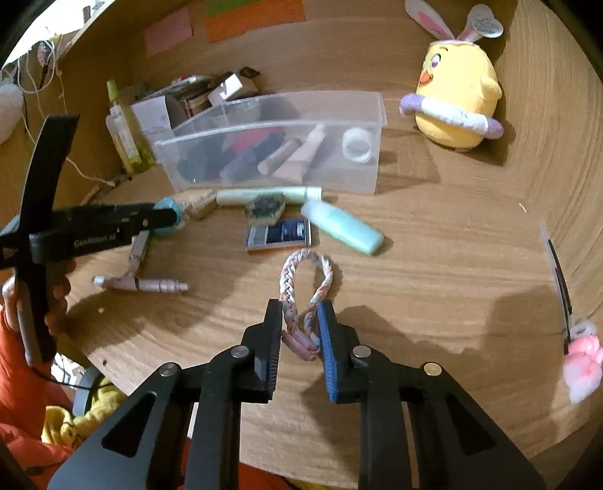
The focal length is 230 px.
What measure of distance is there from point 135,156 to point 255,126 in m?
0.34

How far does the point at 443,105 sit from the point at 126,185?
1.781ft

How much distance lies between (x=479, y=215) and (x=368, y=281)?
0.473 ft

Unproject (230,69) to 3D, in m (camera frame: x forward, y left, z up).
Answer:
(0.357, 0.137, 0.375)

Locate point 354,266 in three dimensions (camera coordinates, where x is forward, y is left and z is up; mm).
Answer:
(158, -40, -11)

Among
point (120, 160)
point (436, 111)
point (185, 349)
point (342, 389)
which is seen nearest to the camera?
point (342, 389)

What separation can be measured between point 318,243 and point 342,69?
36.4 cm

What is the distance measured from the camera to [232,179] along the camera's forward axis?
0.812ft

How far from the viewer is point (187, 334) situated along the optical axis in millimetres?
138

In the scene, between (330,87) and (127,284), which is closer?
(127,284)

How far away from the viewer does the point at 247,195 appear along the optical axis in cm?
21.7

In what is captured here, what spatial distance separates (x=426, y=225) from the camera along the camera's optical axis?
0.574 ft

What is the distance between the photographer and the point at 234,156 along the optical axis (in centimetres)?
22.0

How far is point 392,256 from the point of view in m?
0.16

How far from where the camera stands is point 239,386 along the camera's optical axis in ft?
0.20

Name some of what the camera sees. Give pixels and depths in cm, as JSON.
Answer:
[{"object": "wooden worktop", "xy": [433, 245], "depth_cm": 16.0}, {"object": "dark blue flat pack", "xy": [279, 234], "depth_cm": 18.1}, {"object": "mint squeeze bottle", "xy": [345, 230], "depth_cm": 16.6}, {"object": "pale green tube", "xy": [236, 197], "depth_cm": 22.1}]

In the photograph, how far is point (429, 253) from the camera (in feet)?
0.51

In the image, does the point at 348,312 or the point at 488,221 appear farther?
the point at 488,221
